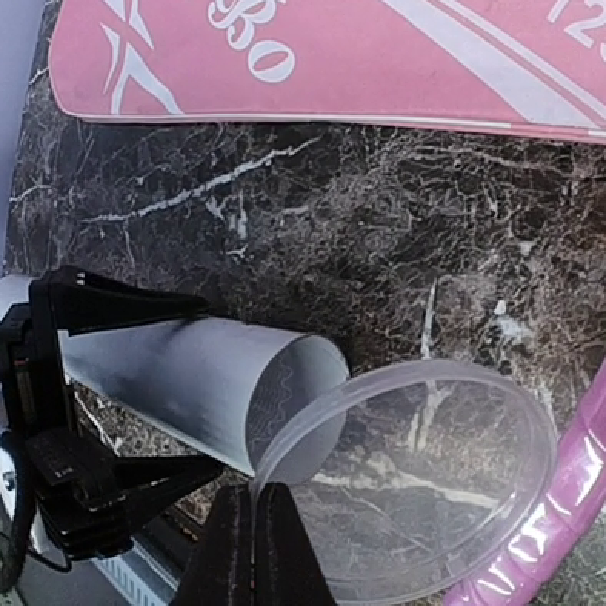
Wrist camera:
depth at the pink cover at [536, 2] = 168 mm.
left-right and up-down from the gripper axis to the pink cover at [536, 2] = Right: 108 mm, up: 96 mm.
